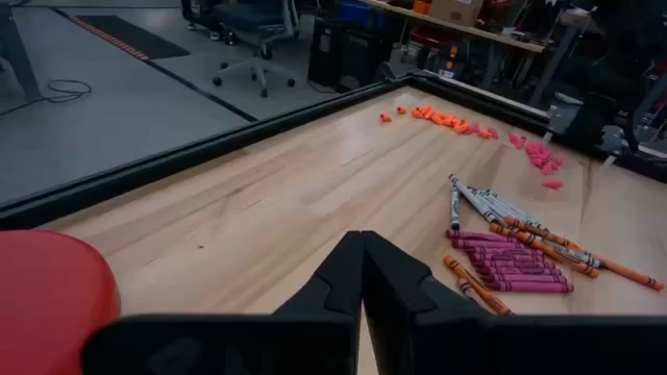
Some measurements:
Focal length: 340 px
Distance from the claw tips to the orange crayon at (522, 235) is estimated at 32.2cm.
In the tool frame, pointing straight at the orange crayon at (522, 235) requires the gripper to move down.
